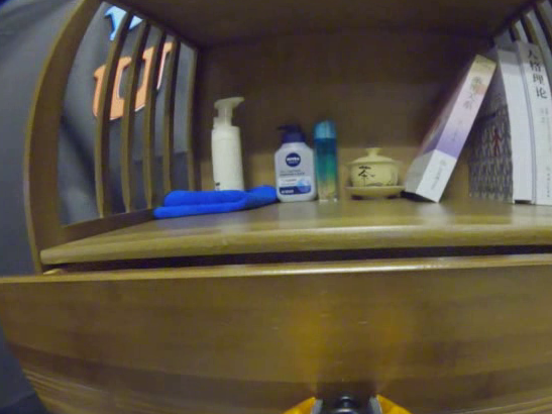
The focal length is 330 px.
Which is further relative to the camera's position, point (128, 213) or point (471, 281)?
point (128, 213)

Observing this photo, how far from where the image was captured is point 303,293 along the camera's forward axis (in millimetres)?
122

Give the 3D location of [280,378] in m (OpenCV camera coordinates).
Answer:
(-0.002, 0.087, 0.128)

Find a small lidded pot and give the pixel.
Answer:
(374,172)

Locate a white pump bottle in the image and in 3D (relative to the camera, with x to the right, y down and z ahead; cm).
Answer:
(226,146), at (-7.9, -10.8, 49.3)

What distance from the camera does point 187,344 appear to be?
5.49 inches

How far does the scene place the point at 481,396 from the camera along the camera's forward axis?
4.04 inches

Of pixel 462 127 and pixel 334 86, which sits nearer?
pixel 462 127

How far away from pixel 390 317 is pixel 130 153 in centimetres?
39.4

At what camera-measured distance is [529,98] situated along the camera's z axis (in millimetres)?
292

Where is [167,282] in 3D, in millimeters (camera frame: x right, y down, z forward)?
(-51, 36, 139)

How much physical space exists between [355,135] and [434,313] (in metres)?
0.448

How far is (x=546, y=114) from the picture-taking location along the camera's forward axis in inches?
11.23

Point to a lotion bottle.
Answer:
(295, 166)

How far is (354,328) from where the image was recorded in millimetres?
118

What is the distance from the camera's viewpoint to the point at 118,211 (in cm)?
38.5

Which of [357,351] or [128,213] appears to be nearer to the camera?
[357,351]

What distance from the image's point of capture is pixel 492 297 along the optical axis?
0.336 feet

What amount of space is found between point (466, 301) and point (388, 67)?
51.3 centimetres

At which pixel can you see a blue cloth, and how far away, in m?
(213, 202), 0.420 m

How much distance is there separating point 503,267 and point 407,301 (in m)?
0.043
